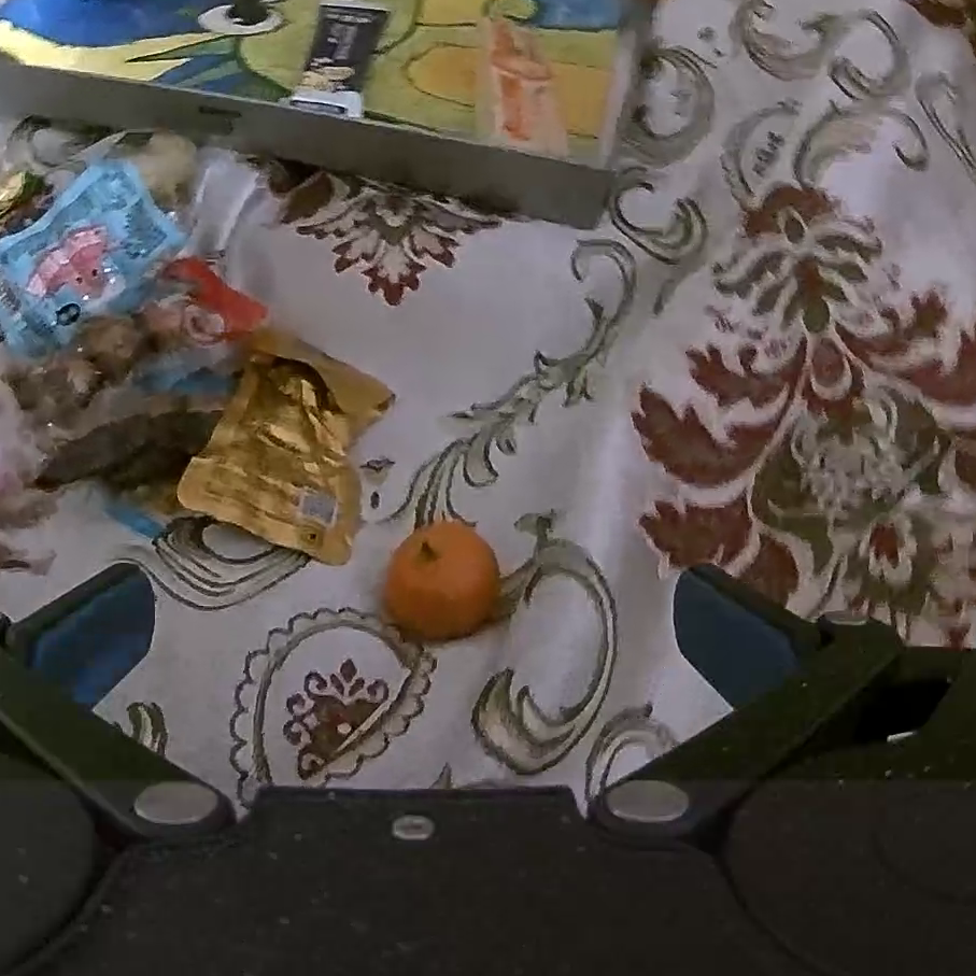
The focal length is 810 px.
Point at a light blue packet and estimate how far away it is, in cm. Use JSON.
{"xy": [84, 259], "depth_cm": 32.1}
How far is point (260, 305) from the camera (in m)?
0.321
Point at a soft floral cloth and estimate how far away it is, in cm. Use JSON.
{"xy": [856, 351], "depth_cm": 25.1}
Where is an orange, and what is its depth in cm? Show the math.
Location: (443, 575)
Edge pixels: (442, 521), (442, 639)
Size in the image = 639 - 521 = 118 px
True size ≈ 3.7 cm
Distance = focal length × true size / size in the image = 810 × 3.7 / 118 = 25.4 cm
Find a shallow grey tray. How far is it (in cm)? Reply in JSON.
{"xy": [509, 181], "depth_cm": 34.7}
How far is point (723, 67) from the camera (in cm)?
39.9
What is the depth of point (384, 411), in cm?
32.5
